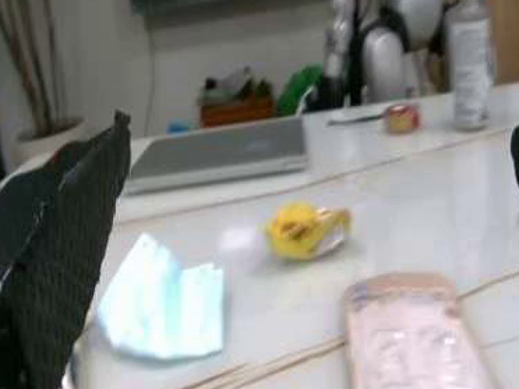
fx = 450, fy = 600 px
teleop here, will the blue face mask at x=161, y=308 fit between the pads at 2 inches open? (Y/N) N
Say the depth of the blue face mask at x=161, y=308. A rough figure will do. 18 inches
